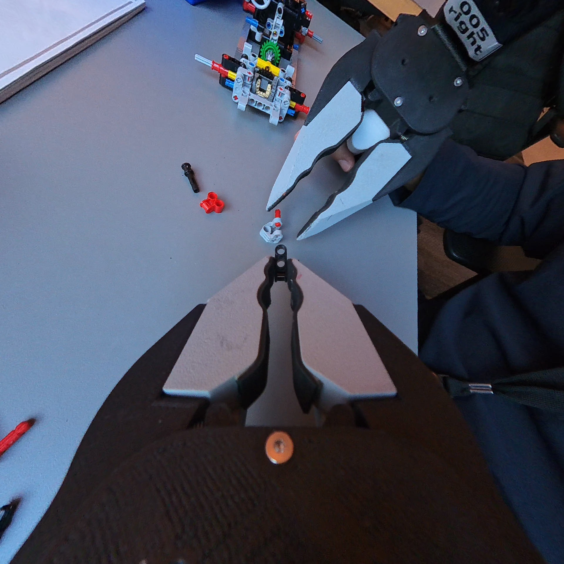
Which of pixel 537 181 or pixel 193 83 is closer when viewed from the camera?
pixel 193 83

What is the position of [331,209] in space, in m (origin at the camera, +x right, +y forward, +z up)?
(0.038, 0.182, 0.056)

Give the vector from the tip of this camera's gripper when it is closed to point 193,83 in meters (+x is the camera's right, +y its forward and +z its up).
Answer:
(-0.087, 0.079, 0.179)

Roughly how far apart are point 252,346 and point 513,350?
0.822ft

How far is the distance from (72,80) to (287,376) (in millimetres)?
280

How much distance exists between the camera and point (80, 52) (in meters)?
0.20

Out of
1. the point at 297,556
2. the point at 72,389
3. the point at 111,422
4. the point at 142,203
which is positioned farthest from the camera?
the point at 142,203

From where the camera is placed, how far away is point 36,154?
6.12 inches

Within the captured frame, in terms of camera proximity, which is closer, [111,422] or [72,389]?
[111,422]

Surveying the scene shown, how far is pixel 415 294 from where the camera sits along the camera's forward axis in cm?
24.5

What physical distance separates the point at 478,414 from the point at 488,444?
21mm

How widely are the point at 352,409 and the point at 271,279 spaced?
0.07 metres

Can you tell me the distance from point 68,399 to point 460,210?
0.42 meters

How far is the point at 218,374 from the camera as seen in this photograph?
6.8 centimetres

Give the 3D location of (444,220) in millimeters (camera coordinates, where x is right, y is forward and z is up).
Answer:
(227, 331, 86)

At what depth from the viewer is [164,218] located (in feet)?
0.57

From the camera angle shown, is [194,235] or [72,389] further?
[194,235]

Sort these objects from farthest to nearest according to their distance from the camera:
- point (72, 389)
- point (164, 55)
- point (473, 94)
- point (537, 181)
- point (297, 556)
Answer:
point (473, 94) → point (537, 181) → point (164, 55) → point (72, 389) → point (297, 556)

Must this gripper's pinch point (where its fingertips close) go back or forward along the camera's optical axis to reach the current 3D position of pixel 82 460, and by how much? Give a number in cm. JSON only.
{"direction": "back", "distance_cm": 10.1}

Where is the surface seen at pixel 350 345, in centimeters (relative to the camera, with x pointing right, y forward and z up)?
(2.3, 7.8, -2.1)

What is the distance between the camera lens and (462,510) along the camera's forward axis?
0.137 feet

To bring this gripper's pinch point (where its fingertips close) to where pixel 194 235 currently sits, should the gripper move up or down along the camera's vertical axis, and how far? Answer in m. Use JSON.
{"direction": "up", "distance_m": 0.020}

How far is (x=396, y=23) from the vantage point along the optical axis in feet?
0.51

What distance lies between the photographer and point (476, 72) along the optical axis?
0.76 meters

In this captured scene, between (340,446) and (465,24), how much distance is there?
0.742 ft

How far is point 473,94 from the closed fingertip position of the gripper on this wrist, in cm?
109.2

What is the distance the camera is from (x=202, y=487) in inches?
1.74
